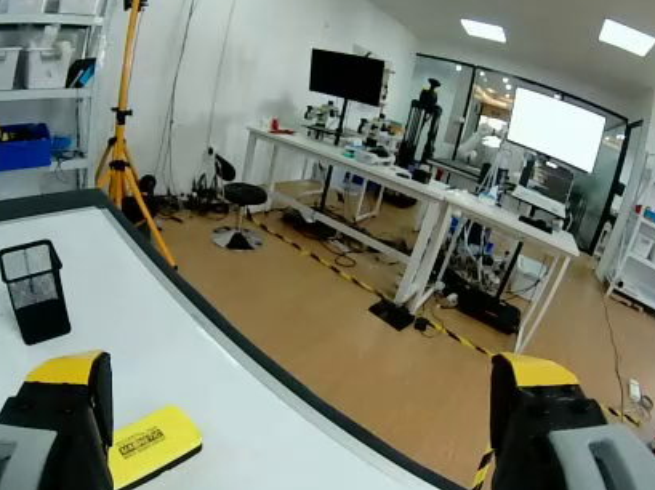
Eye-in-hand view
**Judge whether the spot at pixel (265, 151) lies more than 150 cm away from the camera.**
yes

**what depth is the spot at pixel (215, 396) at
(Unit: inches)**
The camera is 13 in from the spot at pixel (215, 396).

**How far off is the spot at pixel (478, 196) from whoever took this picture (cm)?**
Roughly 194 cm.

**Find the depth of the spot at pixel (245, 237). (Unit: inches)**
Estimated at 95 in.

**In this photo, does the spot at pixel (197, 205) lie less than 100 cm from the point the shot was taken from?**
no

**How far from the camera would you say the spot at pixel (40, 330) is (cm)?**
Depth: 28 cm.

